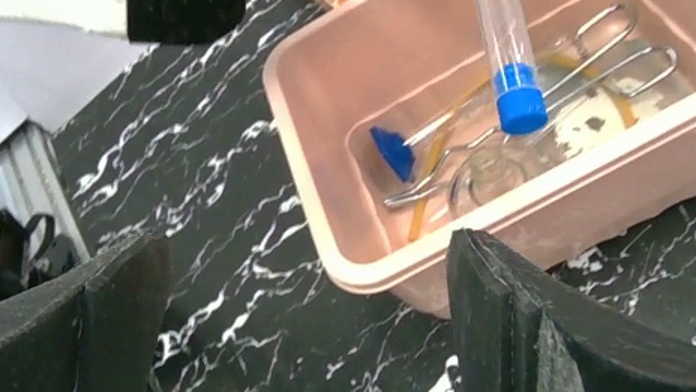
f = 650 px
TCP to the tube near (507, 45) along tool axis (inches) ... 2
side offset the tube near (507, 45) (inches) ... right: 2
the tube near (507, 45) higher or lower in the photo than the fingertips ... higher
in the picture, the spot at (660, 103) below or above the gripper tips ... above
